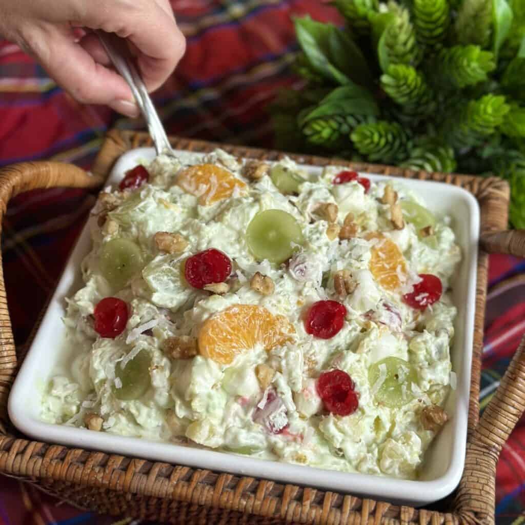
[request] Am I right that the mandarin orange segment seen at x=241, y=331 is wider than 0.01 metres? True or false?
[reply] True.
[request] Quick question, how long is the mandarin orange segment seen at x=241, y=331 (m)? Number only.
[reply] 0.040
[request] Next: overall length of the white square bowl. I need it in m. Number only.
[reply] 0.196
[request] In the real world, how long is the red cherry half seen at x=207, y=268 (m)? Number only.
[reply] 0.021
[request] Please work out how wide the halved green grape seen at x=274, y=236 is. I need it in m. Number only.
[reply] 0.025
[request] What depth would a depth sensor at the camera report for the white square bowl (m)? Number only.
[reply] 0.423
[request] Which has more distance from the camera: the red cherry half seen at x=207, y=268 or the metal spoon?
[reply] metal spoon
